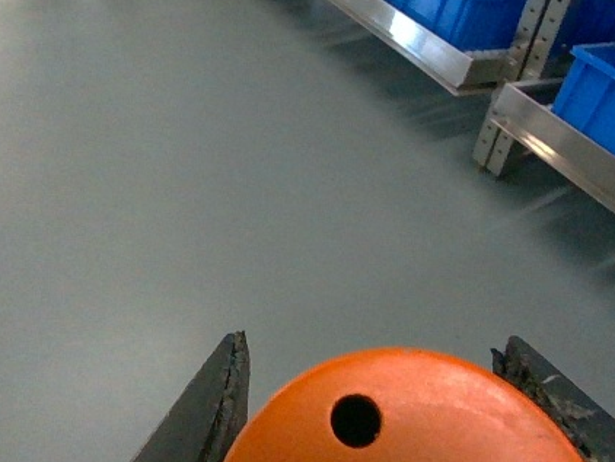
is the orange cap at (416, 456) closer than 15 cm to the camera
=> Yes.
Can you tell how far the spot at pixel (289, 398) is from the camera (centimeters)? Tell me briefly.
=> That's 7.2 cm.
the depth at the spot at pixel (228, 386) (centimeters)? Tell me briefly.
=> 8.1 cm.
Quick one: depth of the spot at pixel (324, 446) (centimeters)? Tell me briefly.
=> The depth is 6.8 cm.
